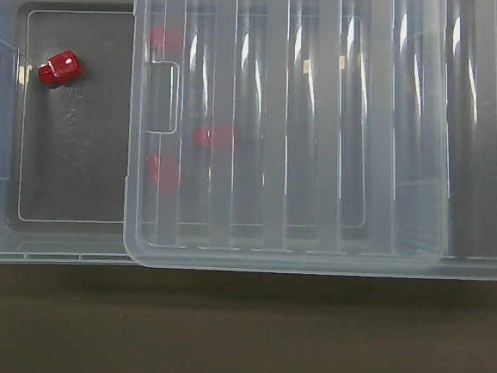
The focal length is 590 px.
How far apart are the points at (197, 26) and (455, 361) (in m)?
0.59
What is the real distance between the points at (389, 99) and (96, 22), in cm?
43.3
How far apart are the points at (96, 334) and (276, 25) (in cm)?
48.5
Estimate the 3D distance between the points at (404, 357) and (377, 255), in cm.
25.5
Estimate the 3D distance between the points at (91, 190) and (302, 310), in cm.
34.2
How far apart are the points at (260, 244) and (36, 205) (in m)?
0.35
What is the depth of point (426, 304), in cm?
82.9
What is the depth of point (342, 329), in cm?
81.9
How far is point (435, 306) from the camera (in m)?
0.83
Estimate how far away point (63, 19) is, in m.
0.88
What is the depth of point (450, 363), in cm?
81.6
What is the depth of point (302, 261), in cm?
65.6
